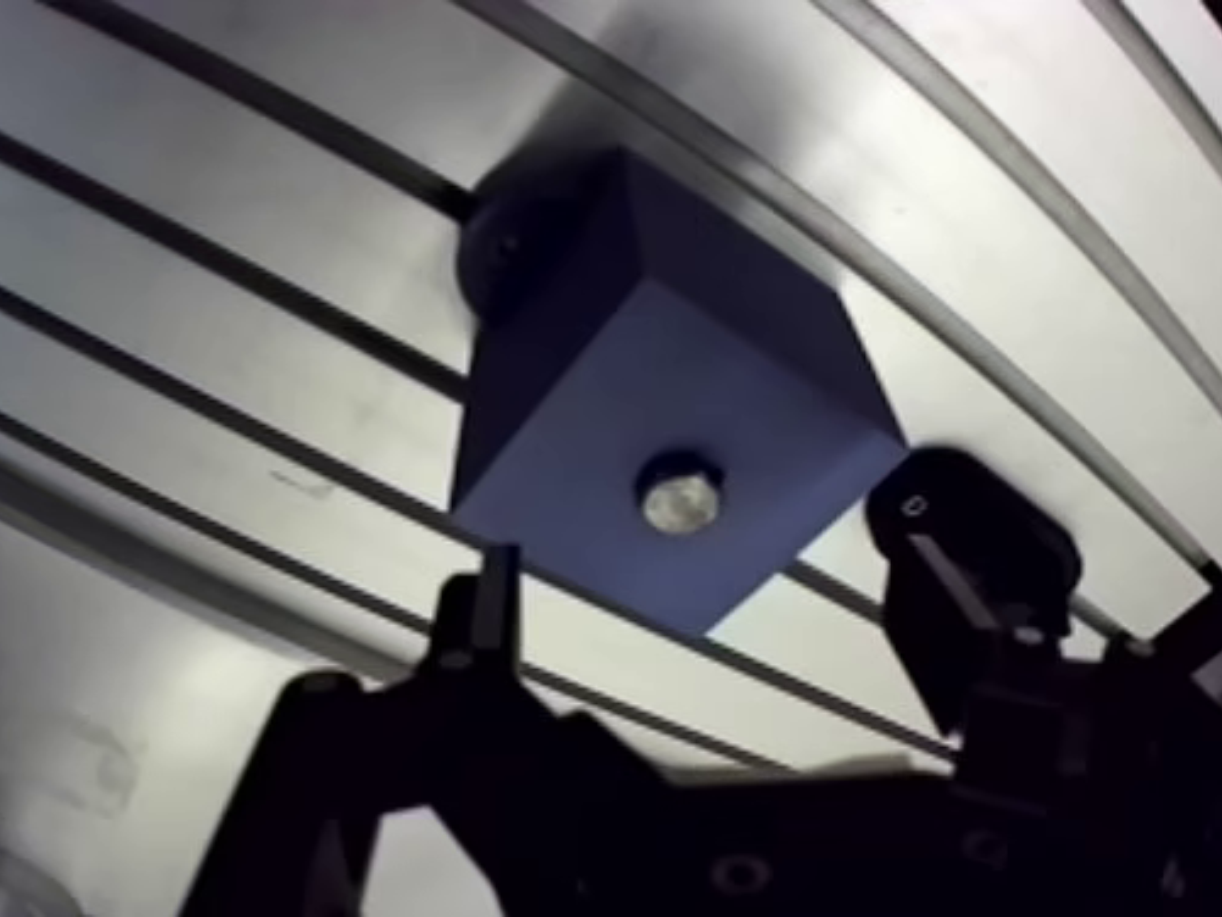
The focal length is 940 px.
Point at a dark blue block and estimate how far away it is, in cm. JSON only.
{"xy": [671, 345], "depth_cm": 17.9}
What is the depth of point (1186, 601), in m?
0.33
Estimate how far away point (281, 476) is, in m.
0.30
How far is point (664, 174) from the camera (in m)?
0.23
